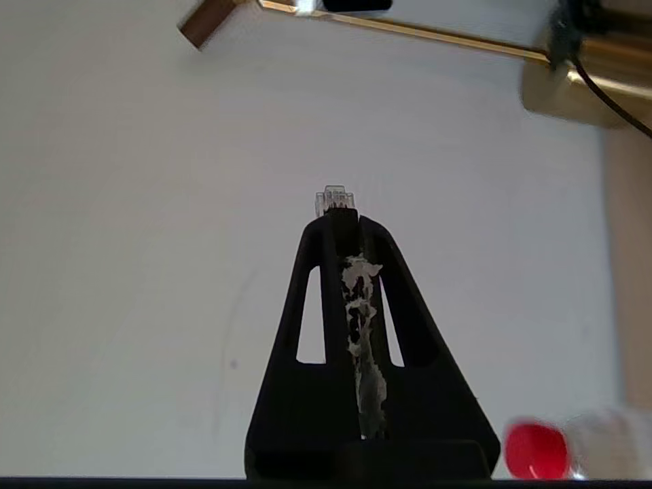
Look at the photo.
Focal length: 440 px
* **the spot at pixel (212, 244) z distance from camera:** 43.2 cm
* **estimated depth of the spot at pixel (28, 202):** 41.3 cm
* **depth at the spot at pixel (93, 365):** 38.1 cm
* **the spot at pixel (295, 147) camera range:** 47.9 cm
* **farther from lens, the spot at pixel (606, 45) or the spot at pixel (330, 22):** the spot at pixel (330, 22)
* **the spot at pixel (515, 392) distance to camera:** 43.1 cm
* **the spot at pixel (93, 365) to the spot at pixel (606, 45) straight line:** 57.8 cm
